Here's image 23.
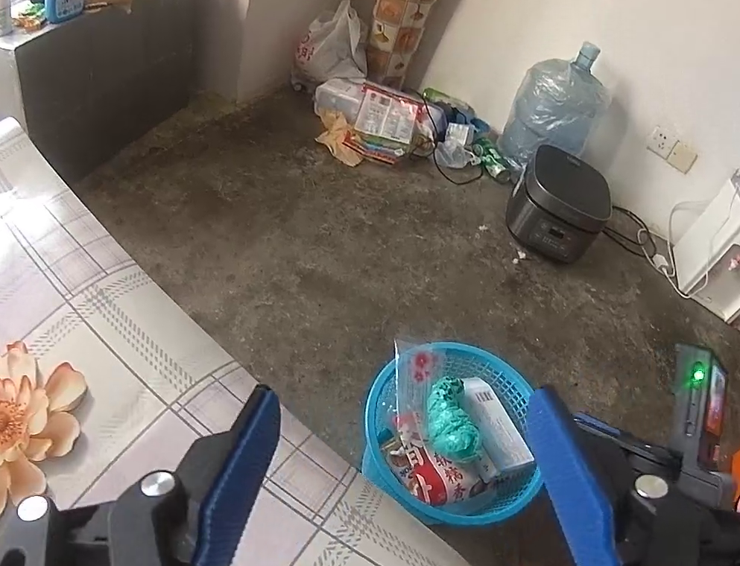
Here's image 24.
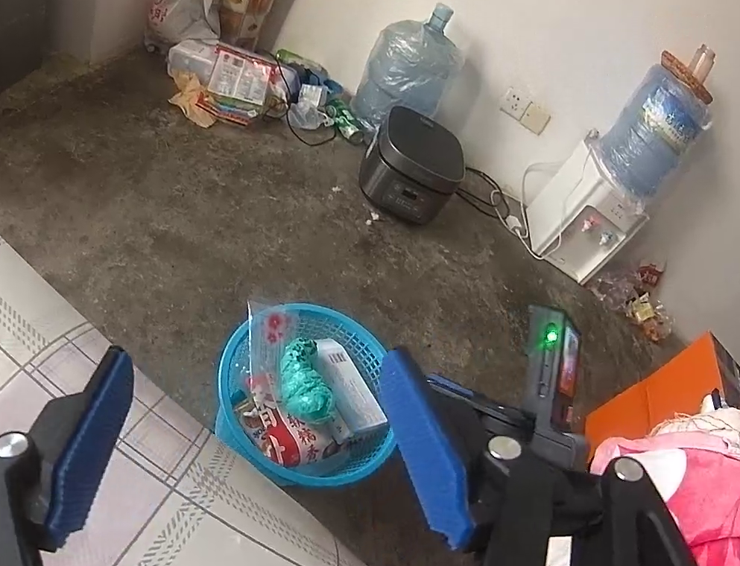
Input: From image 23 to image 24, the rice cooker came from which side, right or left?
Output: right
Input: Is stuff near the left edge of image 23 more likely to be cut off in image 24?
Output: yes
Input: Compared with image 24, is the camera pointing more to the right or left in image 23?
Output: left
